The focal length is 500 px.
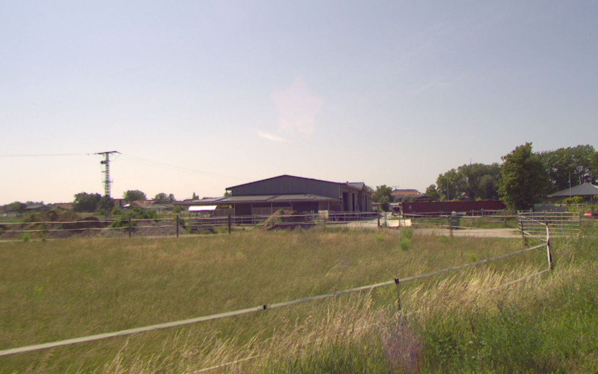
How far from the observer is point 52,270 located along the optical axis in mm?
20677

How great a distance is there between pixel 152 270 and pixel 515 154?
46.2 metres

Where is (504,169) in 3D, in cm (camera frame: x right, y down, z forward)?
(2410, -198, 5749)

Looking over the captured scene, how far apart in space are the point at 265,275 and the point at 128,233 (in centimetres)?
2486

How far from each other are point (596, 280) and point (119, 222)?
144ft

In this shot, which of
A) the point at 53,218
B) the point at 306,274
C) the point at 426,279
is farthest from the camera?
the point at 53,218

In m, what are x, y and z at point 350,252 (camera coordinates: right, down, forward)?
(2.45, 2.98, 23.29)

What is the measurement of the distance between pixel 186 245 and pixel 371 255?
14.3 meters

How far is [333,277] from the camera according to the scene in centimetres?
1586

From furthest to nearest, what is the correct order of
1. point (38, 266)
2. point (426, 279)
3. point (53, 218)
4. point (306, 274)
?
point (53, 218), point (38, 266), point (306, 274), point (426, 279)

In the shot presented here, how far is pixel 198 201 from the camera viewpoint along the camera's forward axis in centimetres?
6875

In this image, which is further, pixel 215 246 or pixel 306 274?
pixel 215 246

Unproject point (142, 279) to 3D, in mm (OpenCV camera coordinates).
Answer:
(-4941, 2801, 15787)

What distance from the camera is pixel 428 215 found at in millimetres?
59331

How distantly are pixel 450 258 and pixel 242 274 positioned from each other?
8147 mm

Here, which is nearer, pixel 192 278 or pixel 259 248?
pixel 192 278

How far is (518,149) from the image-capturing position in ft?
181

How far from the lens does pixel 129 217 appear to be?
4693cm

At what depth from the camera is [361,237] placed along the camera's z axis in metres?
29.9

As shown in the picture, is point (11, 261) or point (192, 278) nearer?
point (192, 278)

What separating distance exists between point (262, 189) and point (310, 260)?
55423 millimetres

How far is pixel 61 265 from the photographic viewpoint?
74.1 ft

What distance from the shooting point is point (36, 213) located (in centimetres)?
4887
